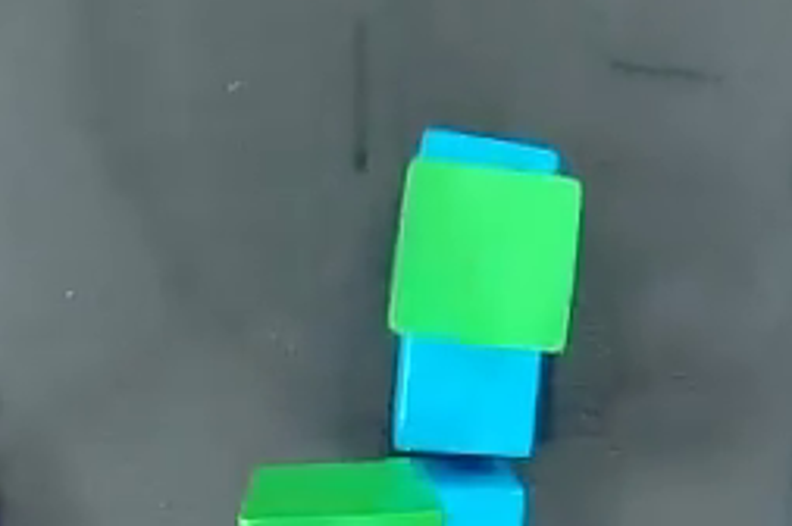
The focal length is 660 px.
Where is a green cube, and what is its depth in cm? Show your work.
Pixel: (483, 233)
Opposite edges: (399, 245), (573, 267)
Span in pixels = √((573 - 399)² + (267 - 245)²) = 175 px
Actual span ≈ 2.9 cm
Distance = focal length × actual span / span in pixels = 660 × 2.9 / 175 = 10.9 cm
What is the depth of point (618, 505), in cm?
16.4
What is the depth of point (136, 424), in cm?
16.6
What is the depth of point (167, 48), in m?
0.164
